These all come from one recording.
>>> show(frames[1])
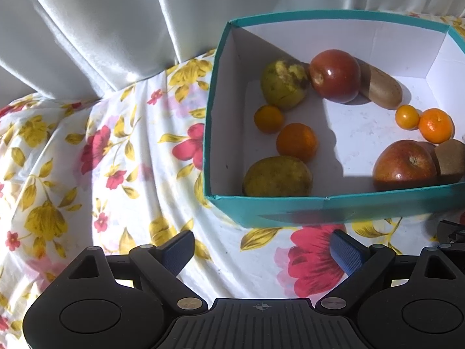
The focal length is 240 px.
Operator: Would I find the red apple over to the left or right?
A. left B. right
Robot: B. right
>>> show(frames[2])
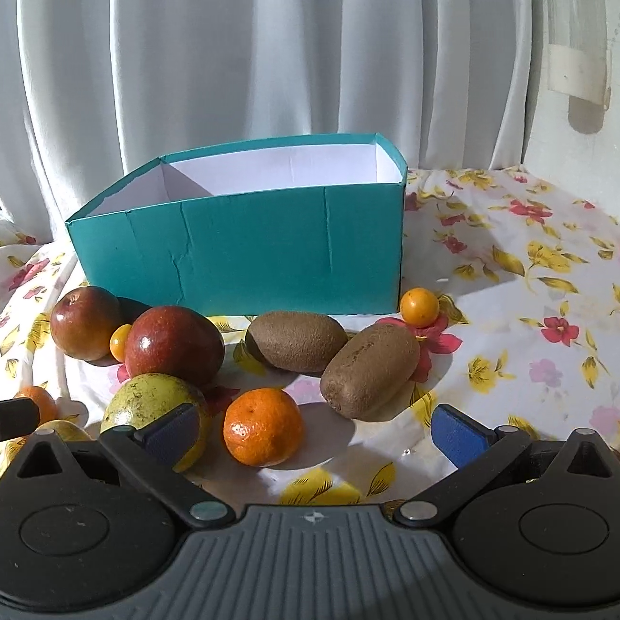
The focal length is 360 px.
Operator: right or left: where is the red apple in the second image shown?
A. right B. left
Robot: B. left
